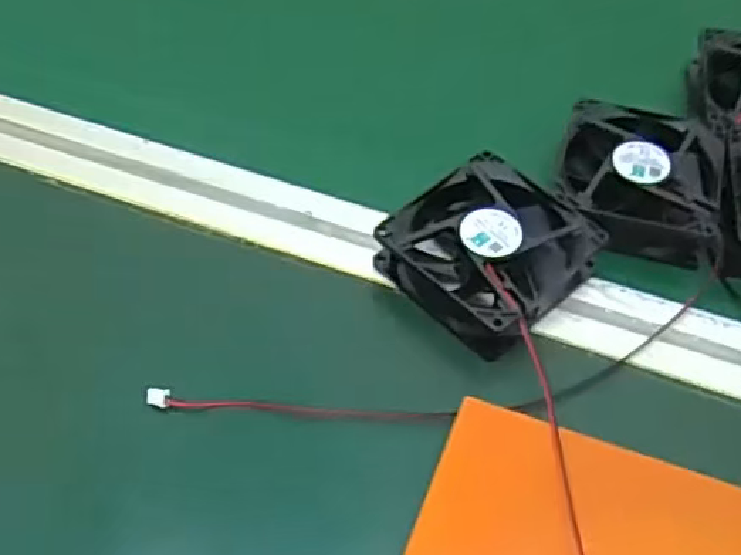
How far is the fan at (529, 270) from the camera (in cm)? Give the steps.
Edges: (423, 192), (558, 306)
Actual size: about 8.4 cm
Size in the image = sqrt((558 - 423)^2 + (306 - 192)^2) = 177 px
Focal length: about 810 px
Distance = focal length * actual size / size in the image = 810 * 8.4 / 177 = 38.4 cm
